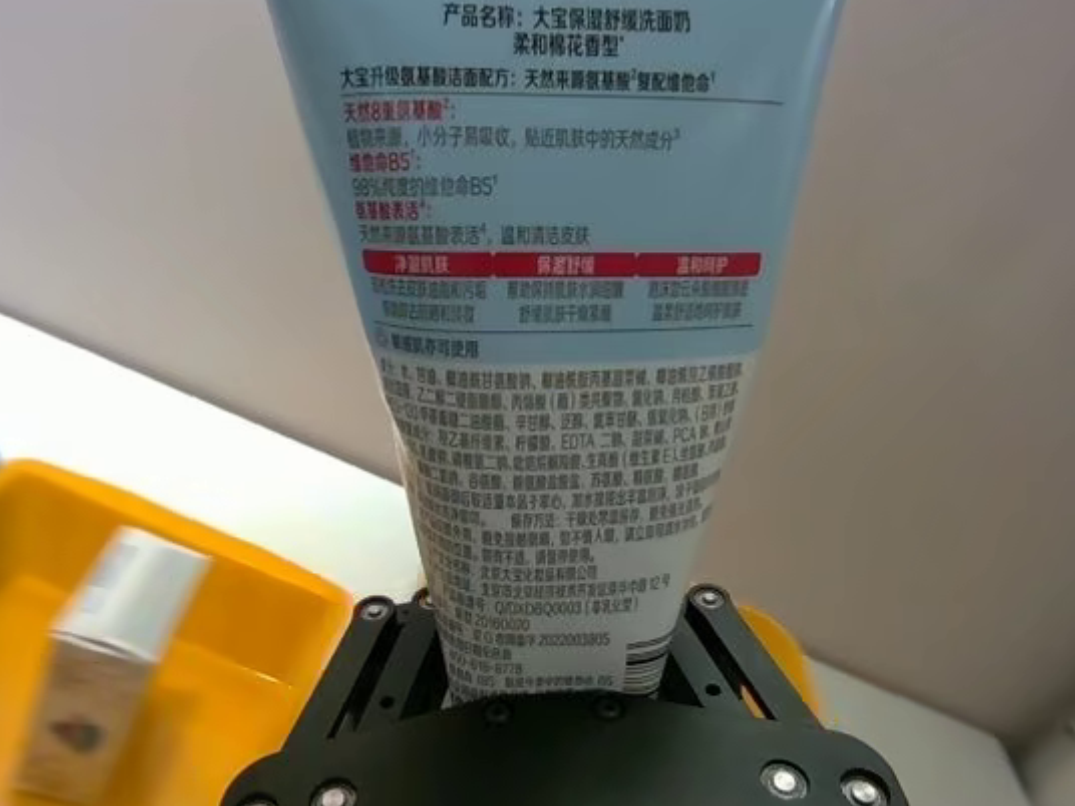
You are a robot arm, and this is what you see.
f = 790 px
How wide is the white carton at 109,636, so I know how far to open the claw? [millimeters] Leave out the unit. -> 33
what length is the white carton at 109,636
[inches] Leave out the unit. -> 4.2
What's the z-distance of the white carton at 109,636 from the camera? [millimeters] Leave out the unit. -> 255
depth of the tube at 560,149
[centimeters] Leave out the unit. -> 7.9
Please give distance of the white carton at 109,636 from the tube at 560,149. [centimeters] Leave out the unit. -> 24.1
